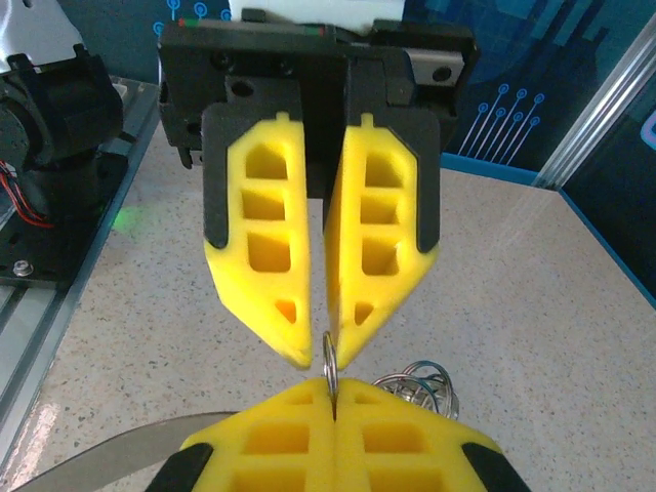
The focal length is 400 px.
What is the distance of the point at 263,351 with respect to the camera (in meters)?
0.346

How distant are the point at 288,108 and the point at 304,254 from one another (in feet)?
0.133

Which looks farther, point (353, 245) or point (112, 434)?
point (112, 434)

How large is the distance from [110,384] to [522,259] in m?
0.511

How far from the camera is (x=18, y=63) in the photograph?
27.3 cm

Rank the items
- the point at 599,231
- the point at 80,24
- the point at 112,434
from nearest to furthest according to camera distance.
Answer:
the point at 112,434
the point at 80,24
the point at 599,231

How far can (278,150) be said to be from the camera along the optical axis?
0.105 m

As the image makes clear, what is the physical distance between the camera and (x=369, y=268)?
0.111 meters

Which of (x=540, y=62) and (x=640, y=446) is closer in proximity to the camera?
(x=640, y=446)

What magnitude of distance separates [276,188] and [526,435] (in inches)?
14.39

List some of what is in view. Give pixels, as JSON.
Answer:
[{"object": "keyring", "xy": [330, 361]}]

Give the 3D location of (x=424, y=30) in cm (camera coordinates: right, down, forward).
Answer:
(3.0, -6.9, 12.4)

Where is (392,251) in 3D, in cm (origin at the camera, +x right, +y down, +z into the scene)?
(1.7, 0.0, 10.7)

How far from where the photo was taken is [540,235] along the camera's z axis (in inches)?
24.43

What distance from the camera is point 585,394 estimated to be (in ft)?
1.345

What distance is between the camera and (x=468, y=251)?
535 millimetres

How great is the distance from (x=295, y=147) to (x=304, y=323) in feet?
0.148

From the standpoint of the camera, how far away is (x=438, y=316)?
43.3 cm
